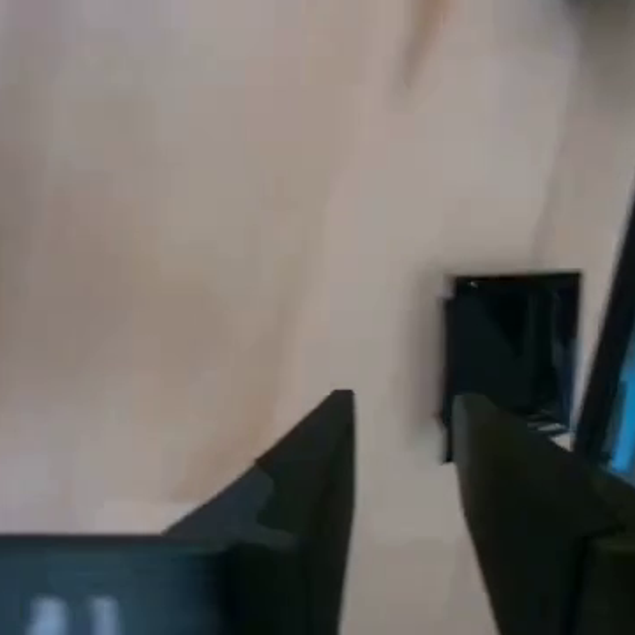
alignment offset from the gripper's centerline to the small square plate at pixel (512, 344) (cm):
4.4 to the right, 2.2 down
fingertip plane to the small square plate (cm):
9.5
